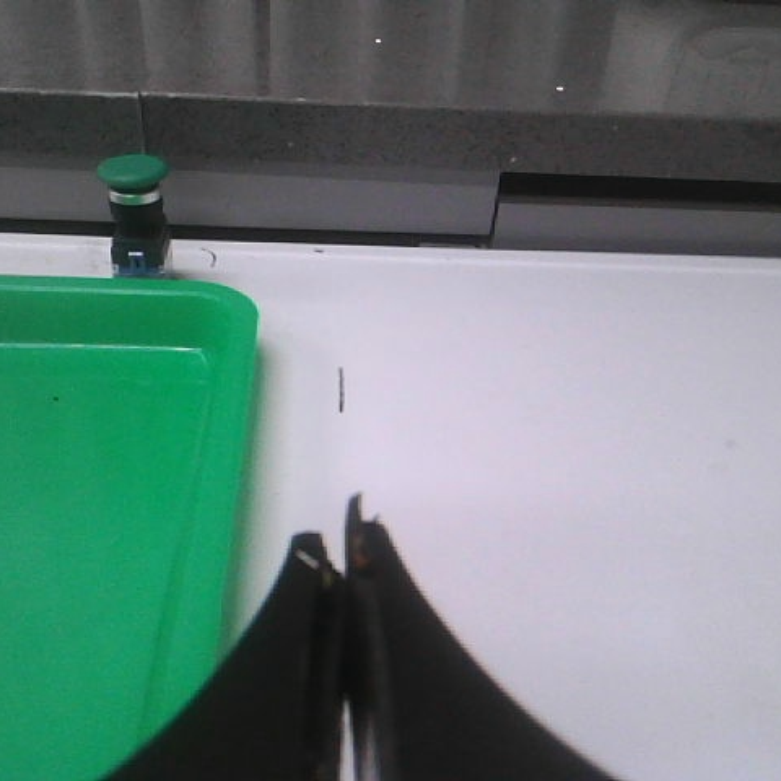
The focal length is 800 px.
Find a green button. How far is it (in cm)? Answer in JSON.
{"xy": [127, 171], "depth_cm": 43.1}
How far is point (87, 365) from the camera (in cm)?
40.4
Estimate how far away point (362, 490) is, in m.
0.339
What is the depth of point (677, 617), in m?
0.290
